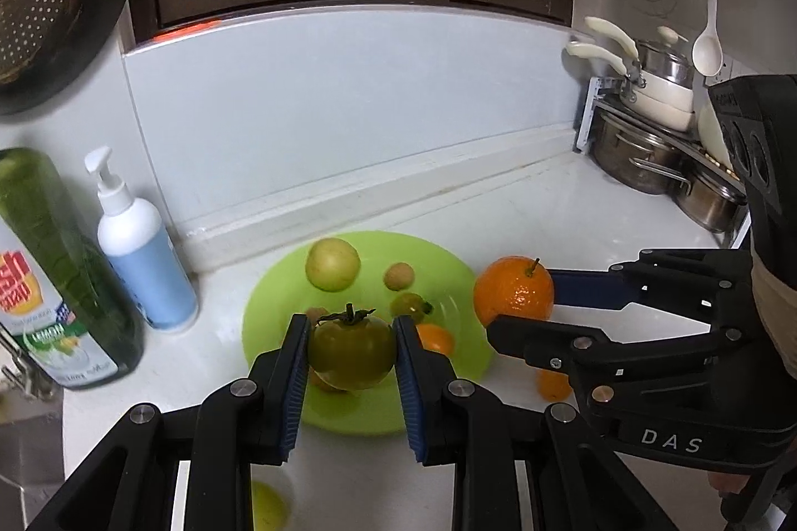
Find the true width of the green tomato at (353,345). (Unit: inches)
Approx. 1.1 inches.

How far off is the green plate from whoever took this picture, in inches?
Approx. 12.7 inches.

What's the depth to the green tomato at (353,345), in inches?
Approx. 4.0 inches.

